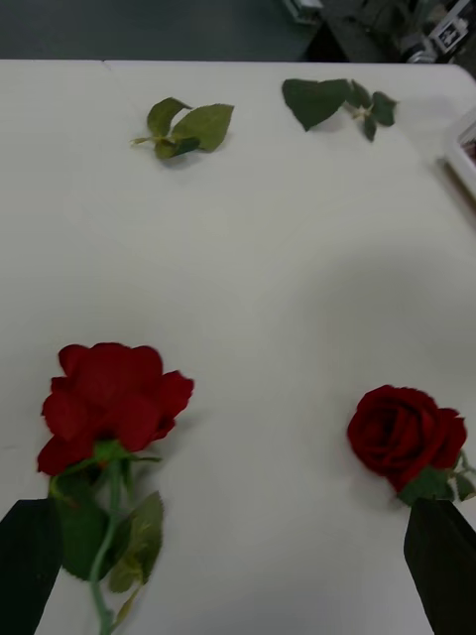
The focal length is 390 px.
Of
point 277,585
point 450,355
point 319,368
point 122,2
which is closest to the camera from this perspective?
point 277,585

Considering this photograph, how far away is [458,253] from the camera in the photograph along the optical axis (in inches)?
21.93

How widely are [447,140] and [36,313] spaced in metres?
0.65

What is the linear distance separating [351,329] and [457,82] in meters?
0.76

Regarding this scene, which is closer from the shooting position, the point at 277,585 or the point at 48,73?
the point at 277,585

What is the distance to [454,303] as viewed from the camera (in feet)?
1.65

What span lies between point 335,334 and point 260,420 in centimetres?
12.6

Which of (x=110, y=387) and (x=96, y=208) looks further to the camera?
(x=96, y=208)

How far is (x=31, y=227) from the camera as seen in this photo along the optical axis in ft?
0.95

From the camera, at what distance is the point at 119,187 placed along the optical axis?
338 mm

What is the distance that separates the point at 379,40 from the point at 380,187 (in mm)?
2147

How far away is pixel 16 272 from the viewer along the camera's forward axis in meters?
0.27

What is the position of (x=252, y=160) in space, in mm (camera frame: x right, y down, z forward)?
(18, -175, 430)

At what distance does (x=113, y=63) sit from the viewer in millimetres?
390

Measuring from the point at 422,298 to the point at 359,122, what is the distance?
11.21 inches

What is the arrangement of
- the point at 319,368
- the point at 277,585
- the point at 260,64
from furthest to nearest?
the point at 260,64, the point at 319,368, the point at 277,585

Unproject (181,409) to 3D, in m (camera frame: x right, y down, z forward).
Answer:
(-0.033, 0.057, 0.240)

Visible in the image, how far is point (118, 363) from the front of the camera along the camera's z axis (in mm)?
216

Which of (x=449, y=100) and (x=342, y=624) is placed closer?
(x=342, y=624)

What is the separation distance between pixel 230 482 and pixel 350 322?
0.21 meters

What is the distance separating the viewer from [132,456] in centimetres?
23.4

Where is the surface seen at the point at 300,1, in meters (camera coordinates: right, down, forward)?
(0.366, -1.784, 2.166)

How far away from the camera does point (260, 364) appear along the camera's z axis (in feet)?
1.10
